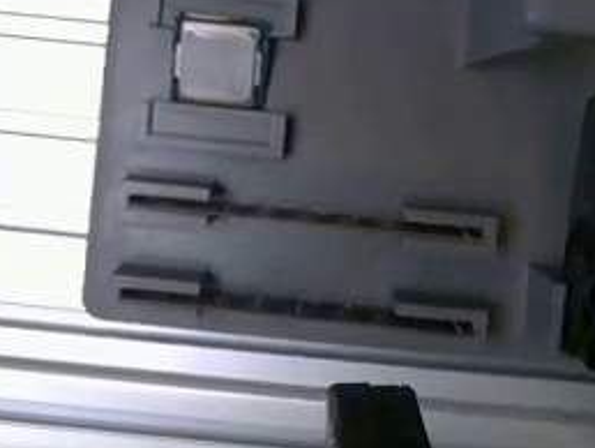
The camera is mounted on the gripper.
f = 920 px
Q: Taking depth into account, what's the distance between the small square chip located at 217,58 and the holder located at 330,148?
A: That's roughly 57 millimetres.
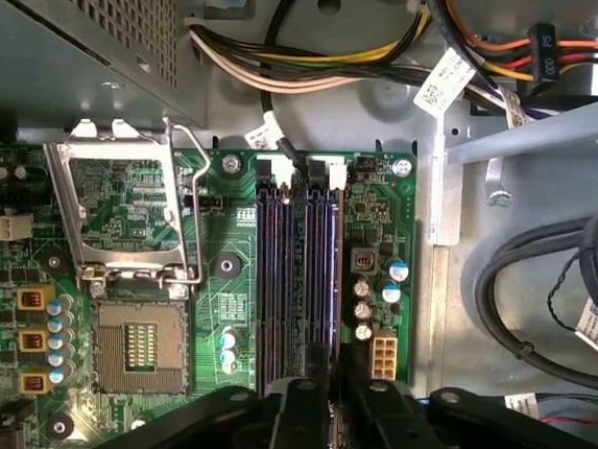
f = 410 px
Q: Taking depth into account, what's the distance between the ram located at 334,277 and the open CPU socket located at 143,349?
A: That's roughly 92 millimetres.
